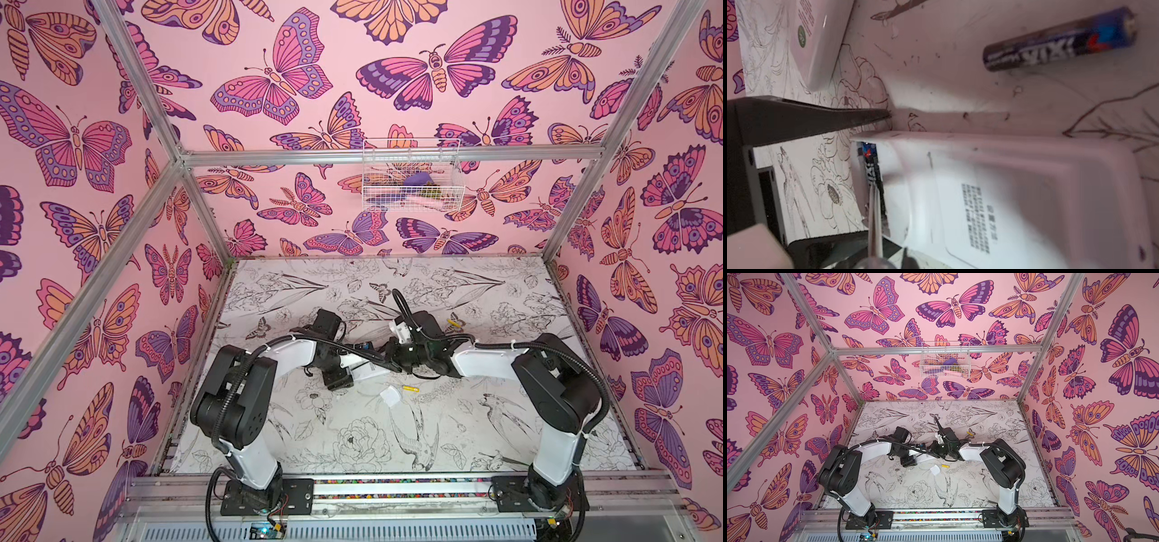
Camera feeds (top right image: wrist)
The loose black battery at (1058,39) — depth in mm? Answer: 98 millimeters.
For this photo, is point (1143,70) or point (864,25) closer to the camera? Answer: Point (1143,70).
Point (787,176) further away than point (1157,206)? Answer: Yes.
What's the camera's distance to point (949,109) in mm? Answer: 145 millimeters.
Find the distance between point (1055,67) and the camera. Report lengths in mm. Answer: 109 millimeters.
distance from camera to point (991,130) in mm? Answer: 132 millimeters.
